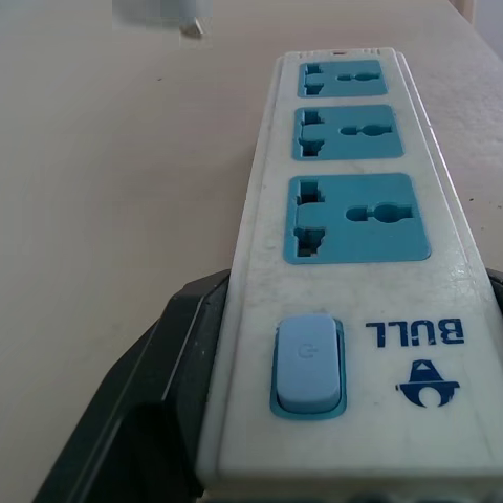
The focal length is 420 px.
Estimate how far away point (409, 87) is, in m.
0.155
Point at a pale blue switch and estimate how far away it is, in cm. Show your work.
Position in the image: (309, 361)
Edge pixels: (308, 314), (308, 413)
Size in the image = 413 - 314 = 99 px
Actual size: about 1.8 cm
Depth = focal length * actual size / size in the image = 420 * 1.8 / 99 = 7.6 cm
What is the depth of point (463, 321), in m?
0.079
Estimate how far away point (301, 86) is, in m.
0.156
